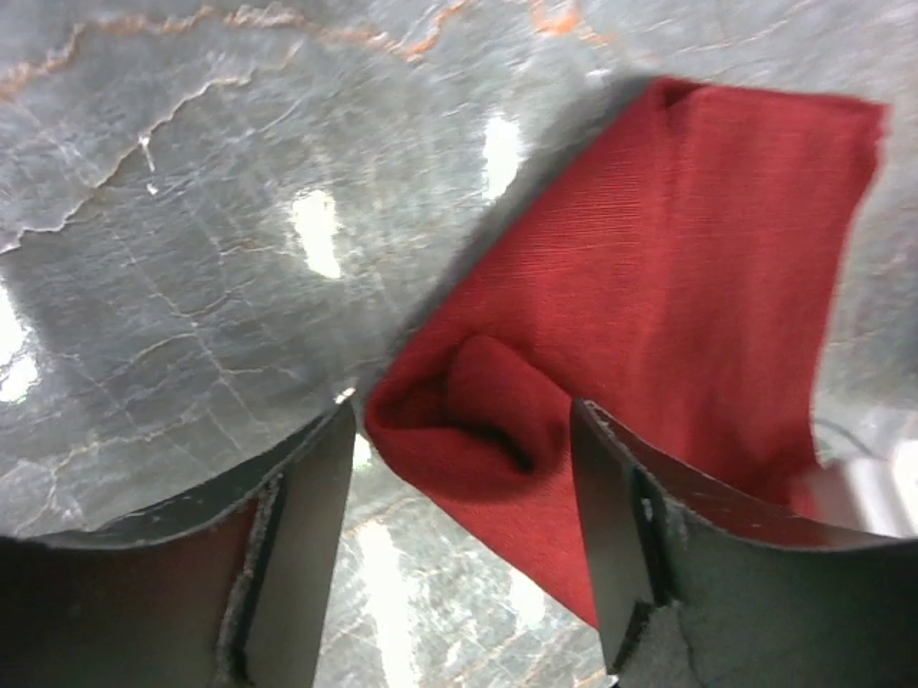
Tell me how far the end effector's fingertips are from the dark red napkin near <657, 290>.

around 3.9 in

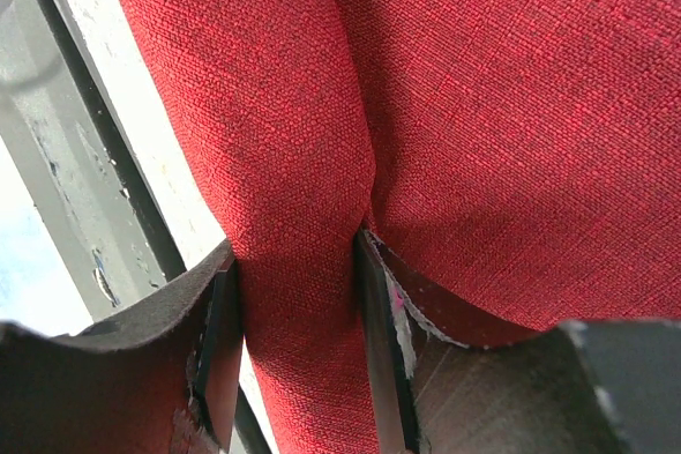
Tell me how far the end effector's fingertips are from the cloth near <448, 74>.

around 2.7 in

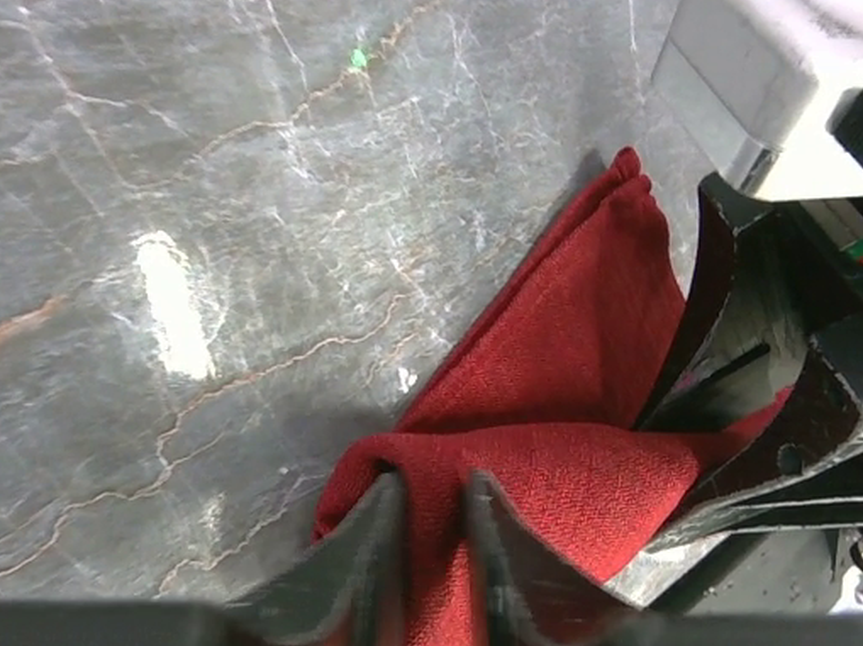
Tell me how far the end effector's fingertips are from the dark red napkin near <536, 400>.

around 2.8 in

